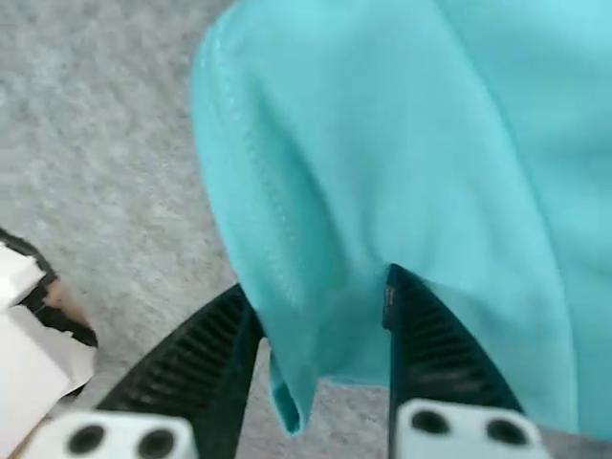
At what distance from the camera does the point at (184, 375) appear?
3.5 in
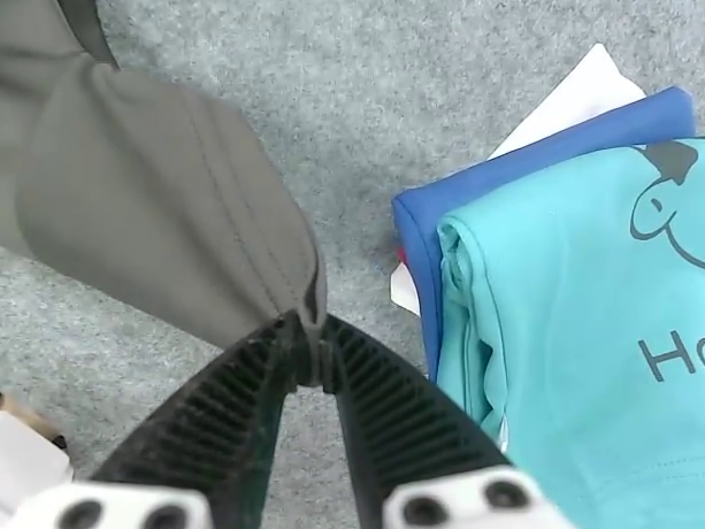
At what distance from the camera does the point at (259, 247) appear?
8.4 in
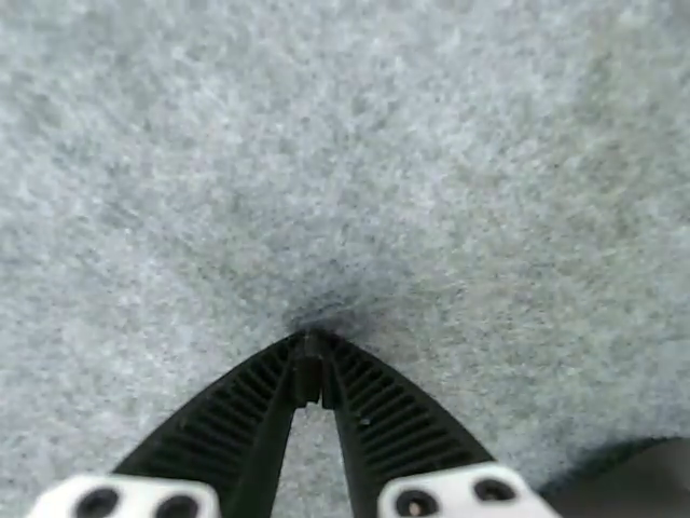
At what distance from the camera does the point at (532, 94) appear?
3.8 in
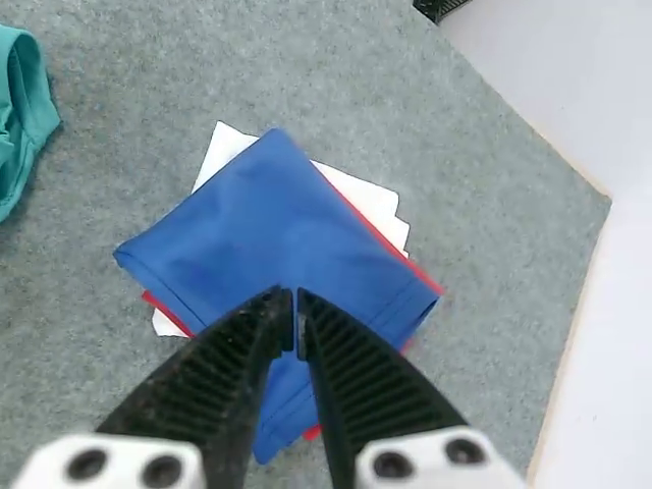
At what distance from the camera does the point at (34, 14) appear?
11.1 in
